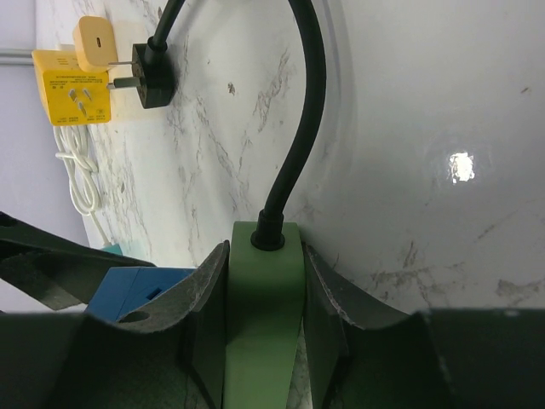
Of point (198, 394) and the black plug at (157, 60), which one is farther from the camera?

black plug at (157, 60)

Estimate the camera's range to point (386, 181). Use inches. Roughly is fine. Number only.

4

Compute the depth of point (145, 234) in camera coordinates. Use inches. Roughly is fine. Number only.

15

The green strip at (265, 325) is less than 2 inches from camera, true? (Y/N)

N

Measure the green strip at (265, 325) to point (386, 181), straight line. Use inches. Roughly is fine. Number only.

3

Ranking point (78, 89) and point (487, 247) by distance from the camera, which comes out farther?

point (78, 89)

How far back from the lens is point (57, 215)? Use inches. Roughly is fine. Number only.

31

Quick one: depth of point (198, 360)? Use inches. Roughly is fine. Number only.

3

